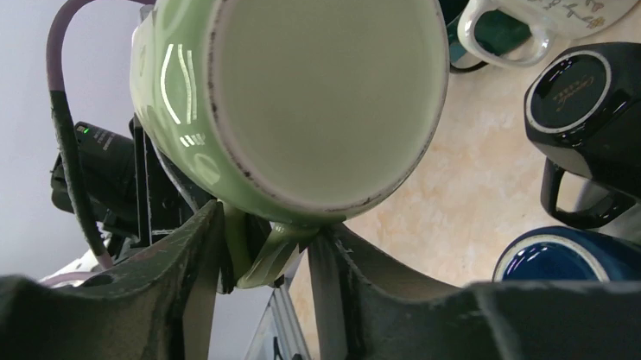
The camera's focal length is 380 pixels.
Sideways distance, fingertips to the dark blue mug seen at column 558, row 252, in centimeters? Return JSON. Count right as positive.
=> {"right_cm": 16.1}
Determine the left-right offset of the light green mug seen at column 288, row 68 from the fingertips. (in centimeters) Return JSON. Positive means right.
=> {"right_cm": 0.7}
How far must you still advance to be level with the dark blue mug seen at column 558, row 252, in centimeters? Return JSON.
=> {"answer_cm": 1.0}
